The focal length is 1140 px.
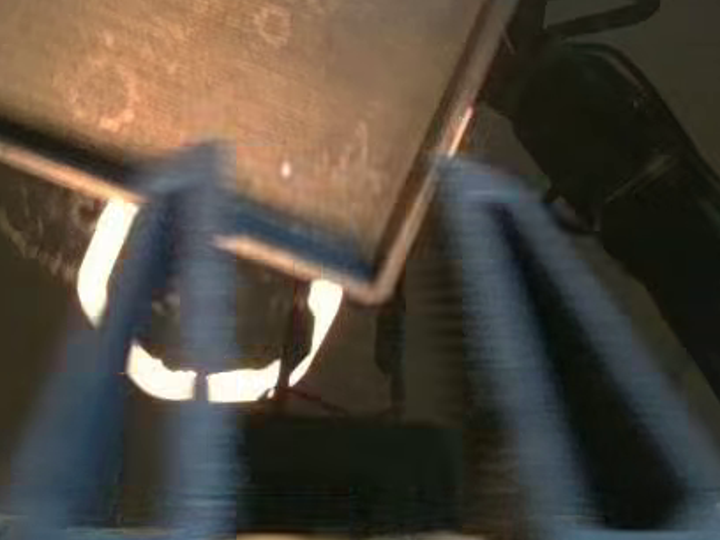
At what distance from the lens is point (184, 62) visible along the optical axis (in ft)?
0.817

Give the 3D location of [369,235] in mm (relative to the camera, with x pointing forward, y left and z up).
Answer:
(262, -1, 8)

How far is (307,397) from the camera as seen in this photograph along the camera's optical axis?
27.9 cm

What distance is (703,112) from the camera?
0.250 meters

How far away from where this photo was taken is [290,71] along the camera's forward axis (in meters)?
0.248

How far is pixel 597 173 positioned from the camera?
0.256 metres

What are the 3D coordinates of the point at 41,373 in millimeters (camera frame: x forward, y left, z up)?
(285, 82, -26)

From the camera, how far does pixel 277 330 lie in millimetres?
274

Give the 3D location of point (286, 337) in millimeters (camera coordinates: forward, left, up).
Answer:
(274, 19, -16)

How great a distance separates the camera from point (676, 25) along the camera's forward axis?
244mm

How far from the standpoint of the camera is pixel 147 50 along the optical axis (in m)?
0.249

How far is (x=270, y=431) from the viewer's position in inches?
11.15
